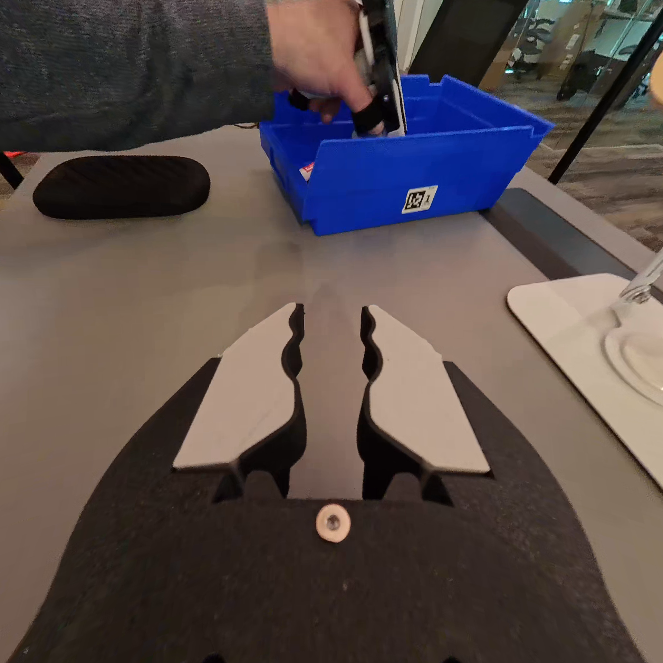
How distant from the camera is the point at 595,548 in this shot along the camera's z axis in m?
0.163

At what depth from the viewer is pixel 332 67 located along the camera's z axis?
0.259 metres

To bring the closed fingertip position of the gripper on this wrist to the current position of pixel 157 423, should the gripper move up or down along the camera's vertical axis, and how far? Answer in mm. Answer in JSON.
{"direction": "down", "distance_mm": 34}

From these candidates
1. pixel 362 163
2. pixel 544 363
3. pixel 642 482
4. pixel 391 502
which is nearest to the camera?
pixel 391 502

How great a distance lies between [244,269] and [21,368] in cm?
18.5

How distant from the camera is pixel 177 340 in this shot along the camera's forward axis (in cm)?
22.9

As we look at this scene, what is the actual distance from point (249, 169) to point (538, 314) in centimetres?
42.4

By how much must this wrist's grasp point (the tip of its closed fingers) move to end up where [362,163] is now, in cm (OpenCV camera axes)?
(2.8, -14.9, 12.2)

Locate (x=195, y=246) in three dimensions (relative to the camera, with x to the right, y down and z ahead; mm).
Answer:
(-147, -93, 302)

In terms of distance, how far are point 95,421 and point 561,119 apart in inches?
186.63

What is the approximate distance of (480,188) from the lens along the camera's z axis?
0.352 m

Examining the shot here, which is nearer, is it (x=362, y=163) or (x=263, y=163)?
(x=362, y=163)

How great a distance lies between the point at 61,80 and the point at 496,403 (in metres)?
0.402

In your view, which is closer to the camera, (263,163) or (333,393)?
(333,393)

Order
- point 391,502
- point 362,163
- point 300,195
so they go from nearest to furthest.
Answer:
point 391,502
point 362,163
point 300,195

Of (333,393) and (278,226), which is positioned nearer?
(333,393)

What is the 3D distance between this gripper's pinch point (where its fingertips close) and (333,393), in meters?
0.089

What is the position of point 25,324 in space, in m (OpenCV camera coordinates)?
(-0.251, -0.006, 0.228)

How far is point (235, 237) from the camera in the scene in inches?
12.48

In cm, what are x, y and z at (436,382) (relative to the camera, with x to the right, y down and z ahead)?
(3.2, 1.5, 8.4)

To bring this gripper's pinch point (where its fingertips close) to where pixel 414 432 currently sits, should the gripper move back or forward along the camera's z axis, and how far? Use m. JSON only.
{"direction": "back", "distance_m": 0.073}

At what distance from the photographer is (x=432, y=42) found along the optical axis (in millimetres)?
1048

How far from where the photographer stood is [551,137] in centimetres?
277.6

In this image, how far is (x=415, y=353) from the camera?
95 mm

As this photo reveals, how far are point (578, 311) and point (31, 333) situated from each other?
48.9cm

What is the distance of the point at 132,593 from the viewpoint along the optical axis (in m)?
0.041

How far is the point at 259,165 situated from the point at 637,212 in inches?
108.90
